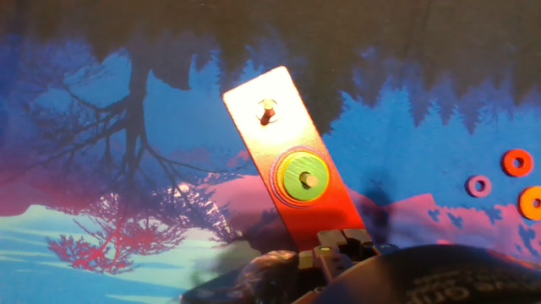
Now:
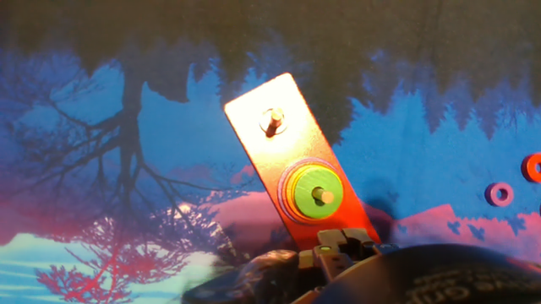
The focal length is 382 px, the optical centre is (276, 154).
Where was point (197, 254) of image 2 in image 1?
[194, 230]
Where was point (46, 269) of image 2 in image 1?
[56, 238]
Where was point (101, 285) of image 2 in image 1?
[106, 255]
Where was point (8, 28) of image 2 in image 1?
[26, 16]
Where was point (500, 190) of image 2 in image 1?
[479, 182]
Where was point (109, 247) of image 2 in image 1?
[113, 221]
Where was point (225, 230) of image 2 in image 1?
[220, 209]
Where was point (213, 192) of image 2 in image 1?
[210, 174]
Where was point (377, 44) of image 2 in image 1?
[368, 41]
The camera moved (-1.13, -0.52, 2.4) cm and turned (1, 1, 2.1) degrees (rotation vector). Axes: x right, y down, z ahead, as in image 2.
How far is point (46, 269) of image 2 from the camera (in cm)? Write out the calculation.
Same point in image 1: (56, 238)
Lens distortion: small
Corrected for the turn = (56, 238) rotated by (-1, -1, -2.1) degrees = (49, 254)
Parallax in y = 254 - 269 = -15 px
Pixels from centre = 254 - 154 = 100 px
Depth = (focal length · move down - pixels from centre · move ahead) / parallax = (382 · (-0.52) - 100 · 2.4) / (-15) = (-198.64 - 240) / (-15) = -438.64 / (-15) = 29.2 cm
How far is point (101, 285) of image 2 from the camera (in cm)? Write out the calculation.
Same point in image 1: (106, 255)
Lens distortion: small
Corrected for the turn = (106, 255) rotated by (-1, -1, -2.1) degrees = (101, 269)
Parallax in y = 269 - 285 = -16 px
Pixels from centre = 269 - 154 = 115 px
Depth = (focal length · move down - pixels from centre · move ahead) / parallax = (382 · (-0.52) - 115 · 2.4) / (-16) = (-198.64 - 276) / (-16) = -474.64 / (-16) = 29.7 cm
